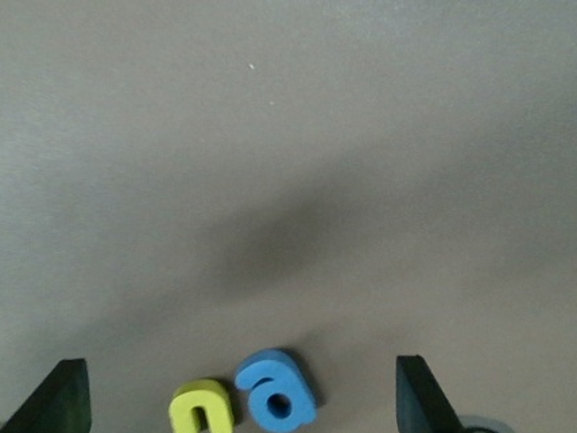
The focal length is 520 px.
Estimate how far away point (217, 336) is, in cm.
21.1
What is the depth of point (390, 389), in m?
0.214
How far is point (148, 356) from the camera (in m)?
0.213
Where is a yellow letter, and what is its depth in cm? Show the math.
Position in the image: (204, 394)
Edges: (170, 416), (230, 407)
Apparent span = √((230 − 170)² + (416 − 407)²) = 61 px
Actual span ≈ 2.5 cm
Distance from the camera = focal length × actual span / apparent span = 520 × 2.5 / 61 = 21.3 cm
